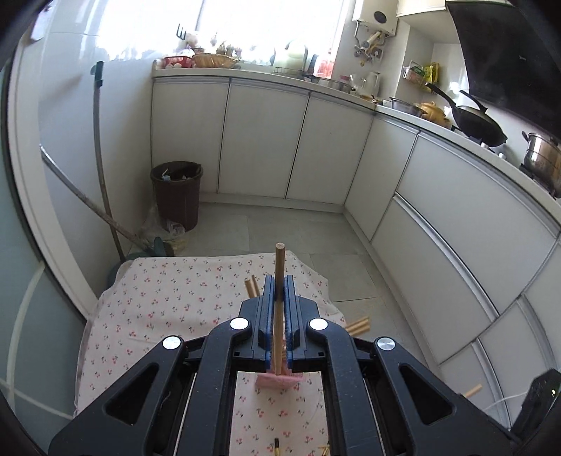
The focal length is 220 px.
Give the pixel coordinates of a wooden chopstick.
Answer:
(279, 260)

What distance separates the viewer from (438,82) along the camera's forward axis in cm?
94.7

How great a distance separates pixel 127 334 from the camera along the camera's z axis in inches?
13.17

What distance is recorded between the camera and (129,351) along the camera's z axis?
307mm

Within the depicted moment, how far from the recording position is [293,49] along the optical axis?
103.3 centimetres

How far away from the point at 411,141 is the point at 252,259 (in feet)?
2.748

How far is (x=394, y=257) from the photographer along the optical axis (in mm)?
901

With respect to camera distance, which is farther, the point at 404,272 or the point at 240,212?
the point at 240,212

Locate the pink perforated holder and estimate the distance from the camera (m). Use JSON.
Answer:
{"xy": [279, 380], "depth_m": 0.275}

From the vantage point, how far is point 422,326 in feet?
2.207

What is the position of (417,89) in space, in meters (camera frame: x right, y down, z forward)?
(0.997, -1.017, 1.096)

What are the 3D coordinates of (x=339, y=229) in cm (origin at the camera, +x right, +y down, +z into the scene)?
(36.8, 0.3, 131.6)

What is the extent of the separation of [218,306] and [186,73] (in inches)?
39.65

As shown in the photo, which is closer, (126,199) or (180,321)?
(180,321)

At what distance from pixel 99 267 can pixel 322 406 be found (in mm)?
780

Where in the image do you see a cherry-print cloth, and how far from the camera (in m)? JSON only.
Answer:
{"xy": [168, 298], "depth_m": 0.436}

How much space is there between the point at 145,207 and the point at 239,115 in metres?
0.670

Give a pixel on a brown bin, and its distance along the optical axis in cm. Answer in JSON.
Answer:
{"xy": [177, 193], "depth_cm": 85.7}

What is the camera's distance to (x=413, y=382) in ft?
0.163

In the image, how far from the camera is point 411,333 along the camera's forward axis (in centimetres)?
75.5

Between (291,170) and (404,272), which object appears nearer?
(404,272)
